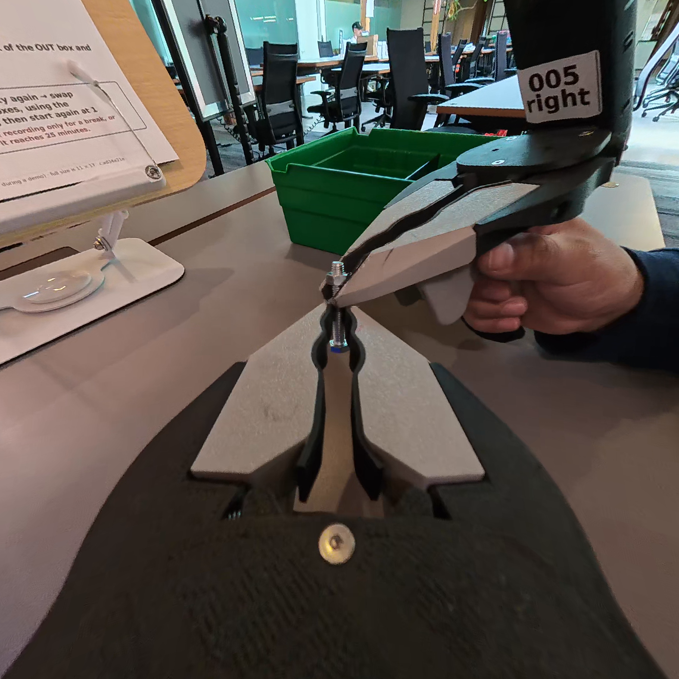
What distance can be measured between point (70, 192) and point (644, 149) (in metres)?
5.22

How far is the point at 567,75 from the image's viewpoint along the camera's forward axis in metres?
0.14

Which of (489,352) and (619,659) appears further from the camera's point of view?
(489,352)

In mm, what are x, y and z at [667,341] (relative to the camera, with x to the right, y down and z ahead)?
(217, 1, 199)

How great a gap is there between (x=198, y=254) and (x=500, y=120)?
1716mm

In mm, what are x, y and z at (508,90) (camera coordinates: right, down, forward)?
(987, -1455, 1730)

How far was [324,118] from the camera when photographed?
3.38 meters

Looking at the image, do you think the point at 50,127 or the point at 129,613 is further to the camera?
the point at 50,127

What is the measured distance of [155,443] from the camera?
0.07m

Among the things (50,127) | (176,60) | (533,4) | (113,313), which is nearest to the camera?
(533,4)

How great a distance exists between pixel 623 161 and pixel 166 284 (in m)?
4.56

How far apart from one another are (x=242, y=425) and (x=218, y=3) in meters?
1.03

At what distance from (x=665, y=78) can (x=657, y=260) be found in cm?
714.4

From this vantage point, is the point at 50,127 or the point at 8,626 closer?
the point at 8,626

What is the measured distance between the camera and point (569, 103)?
15.1 centimetres

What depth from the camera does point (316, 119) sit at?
4.40 meters

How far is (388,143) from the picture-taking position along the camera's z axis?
1.466ft

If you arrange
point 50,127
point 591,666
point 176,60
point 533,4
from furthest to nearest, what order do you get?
point 176,60 → point 50,127 → point 533,4 → point 591,666

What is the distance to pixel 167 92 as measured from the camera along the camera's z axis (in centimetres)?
28.5

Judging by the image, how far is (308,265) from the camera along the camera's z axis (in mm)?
369

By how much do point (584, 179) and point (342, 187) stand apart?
0.23 metres

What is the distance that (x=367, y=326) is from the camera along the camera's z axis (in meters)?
0.11

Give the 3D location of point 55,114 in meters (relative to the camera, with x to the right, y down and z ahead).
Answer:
(-0.219, -0.173, 0.229)
